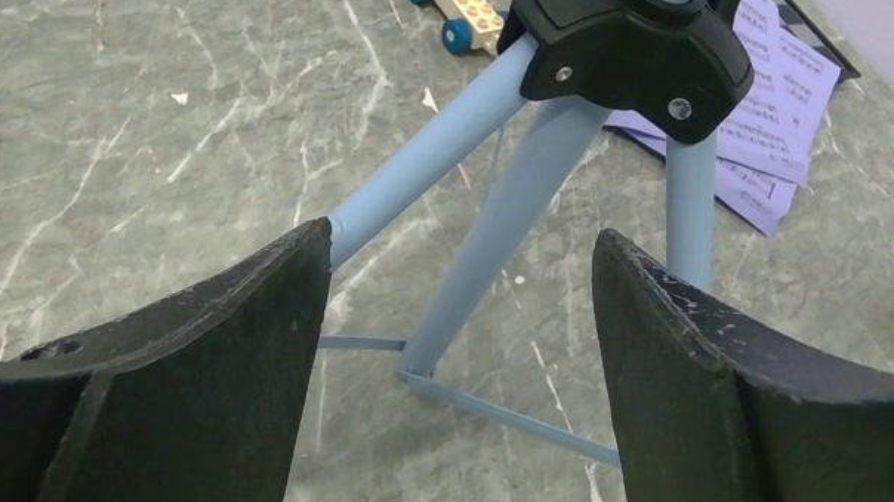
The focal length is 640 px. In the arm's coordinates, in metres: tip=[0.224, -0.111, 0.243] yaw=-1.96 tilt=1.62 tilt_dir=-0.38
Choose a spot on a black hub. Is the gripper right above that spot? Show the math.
Black hub: pixel (632, 48)
Where the gripper would land: (320, 493)
Offset right in the image ≈ 0.028 m
Offset up in the image ≈ 0.034 m
Image right, in the arm's axes = (cos(yaw), sin(yaw)) = (cos(-1.96), sin(-1.96)) = (-0.379, -0.925)
Image up, in the arm's axes = (-sin(yaw), cos(yaw)) = (0.925, -0.379)
Move = offset right × image right + offset up × image up = 0.028 × (-0.379, -0.925) + 0.034 × (0.925, -0.379) = (0.021, -0.039) m
Goal = tip + move = (0.224, -0.111) + (0.021, -0.039) = (0.245, -0.150) m
Length of the move = √(0.021² + (-0.039)²) = 0.044 m
Lined up (within 0.02 m)? 0.044 ≥ 0.02, so no
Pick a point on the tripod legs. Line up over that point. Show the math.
Tripod legs: pixel (499, 215)
Where the gripper would land: (320, 493)
Offset right in the image ≈ 0.027 m
Offset up in the image ≈ 0.049 m
Image right, in the arm's axes = (cos(yaw), sin(yaw)) = (cos(-1.96), sin(-1.96)) = (-0.379, -0.925)
Image up, in the arm's axes = (-sin(yaw), cos(yaw)) = (0.925, -0.379)
Move = offset right × image right + offset up × image up = 0.027 × (-0.379, -0.925) + 0.049 × (0.925, -0.379) = (0.035, -0.044) m
Goal = tip + move = (0.224, -0.111) + (0.035, -0.044) = (0.259, -0.155) m
Length of the move = √(0.035² + (-0.044)²) = 0.056 m
Lined up to begin with (within 0.02 m)? 0.056 ≥ 0.02, so no
